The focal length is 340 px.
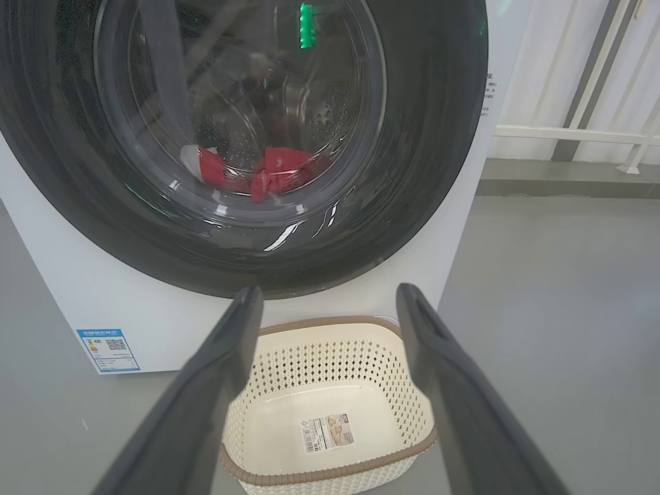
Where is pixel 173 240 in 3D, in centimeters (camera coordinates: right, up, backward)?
(-18.9, 0.8, -40.4)

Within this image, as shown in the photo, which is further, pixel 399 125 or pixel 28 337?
pixel 28 337

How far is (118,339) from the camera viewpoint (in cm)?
51.9

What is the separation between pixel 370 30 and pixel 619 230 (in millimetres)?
1284

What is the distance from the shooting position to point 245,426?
1.680ft

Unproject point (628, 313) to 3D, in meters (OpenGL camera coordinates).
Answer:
(0.741, -0.164, -0.799)

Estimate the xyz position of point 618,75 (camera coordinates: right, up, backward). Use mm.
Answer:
(1133, 679, -1291)

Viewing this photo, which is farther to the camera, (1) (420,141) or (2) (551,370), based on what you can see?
(2) (551,370)

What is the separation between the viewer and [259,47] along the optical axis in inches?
15.46

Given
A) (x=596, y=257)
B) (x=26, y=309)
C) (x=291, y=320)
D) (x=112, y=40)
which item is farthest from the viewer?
(x=596, y=257)

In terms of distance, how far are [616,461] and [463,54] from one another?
2.145ft

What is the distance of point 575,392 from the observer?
610 millimetres

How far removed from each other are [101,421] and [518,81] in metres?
1.633

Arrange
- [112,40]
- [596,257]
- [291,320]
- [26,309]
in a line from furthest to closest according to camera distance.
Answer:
[596,257]
[26,309]
[291,320]
[112,40]

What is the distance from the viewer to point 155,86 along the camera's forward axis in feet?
1.321

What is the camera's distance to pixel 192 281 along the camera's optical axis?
42.7cm

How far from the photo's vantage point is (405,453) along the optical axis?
371 millimetres

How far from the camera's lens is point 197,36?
0.379 meters

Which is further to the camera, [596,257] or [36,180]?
[596,257]

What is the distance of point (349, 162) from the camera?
1.431 feet

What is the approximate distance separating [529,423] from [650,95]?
1.541 meters

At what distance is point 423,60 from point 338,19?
0.346 ft

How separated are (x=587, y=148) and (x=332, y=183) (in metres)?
1.667
